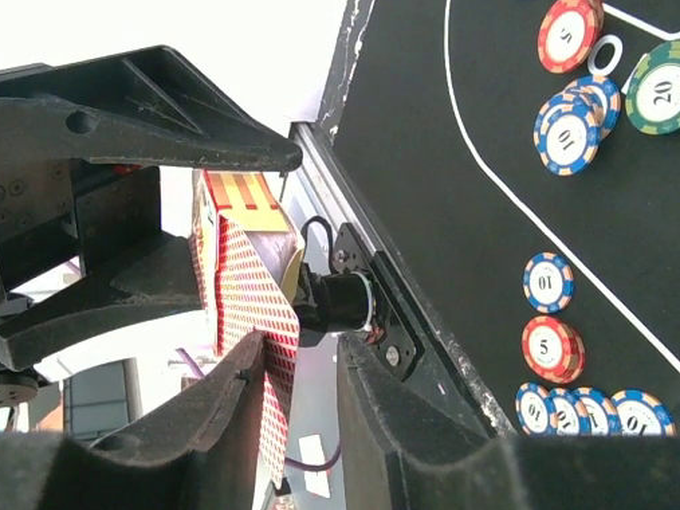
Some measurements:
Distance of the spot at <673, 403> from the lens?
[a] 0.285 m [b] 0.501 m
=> [a] 0.285 m
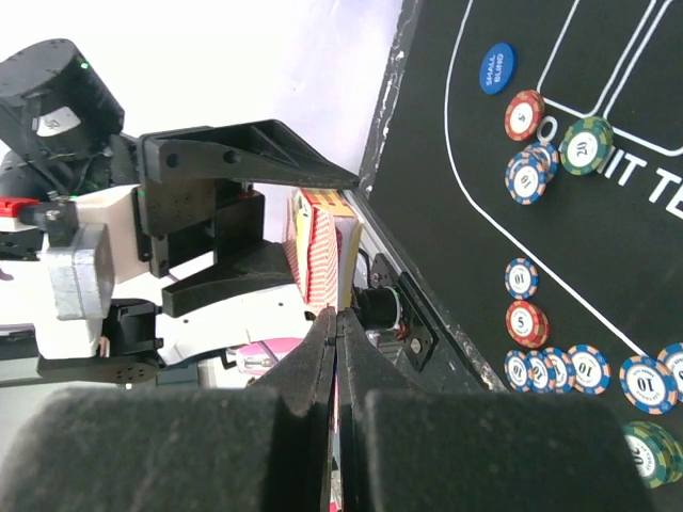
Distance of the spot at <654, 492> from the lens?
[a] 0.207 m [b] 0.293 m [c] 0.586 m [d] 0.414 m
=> [b] 0.293 m
